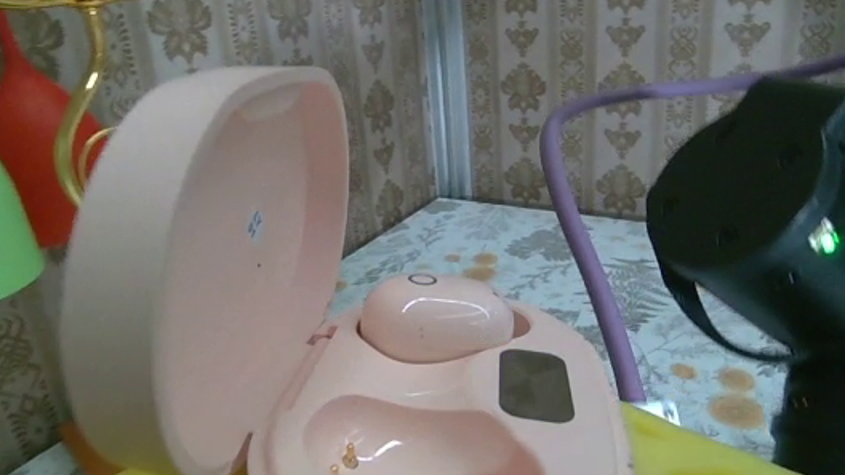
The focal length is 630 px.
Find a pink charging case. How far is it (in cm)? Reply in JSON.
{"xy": [471, 474], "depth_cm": 6.4}
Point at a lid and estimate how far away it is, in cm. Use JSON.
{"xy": [218, 267], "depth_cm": 6.7}
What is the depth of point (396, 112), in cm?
85.5
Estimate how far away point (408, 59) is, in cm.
86.8
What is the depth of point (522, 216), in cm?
84.9
